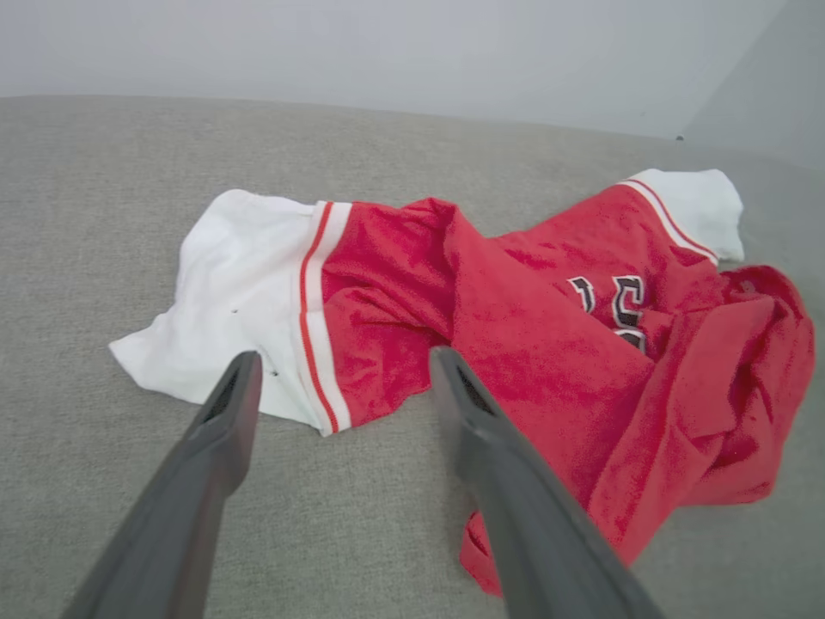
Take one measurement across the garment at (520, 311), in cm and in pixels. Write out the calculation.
Actual size ≈ 35.7 cm
Edges: (214, 200), (795, 411)
Apparent size = √((795 − 214)² + (411 − 200)²) = 618 px
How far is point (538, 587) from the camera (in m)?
0.06
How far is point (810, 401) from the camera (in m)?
0.28
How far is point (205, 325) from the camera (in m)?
0.22
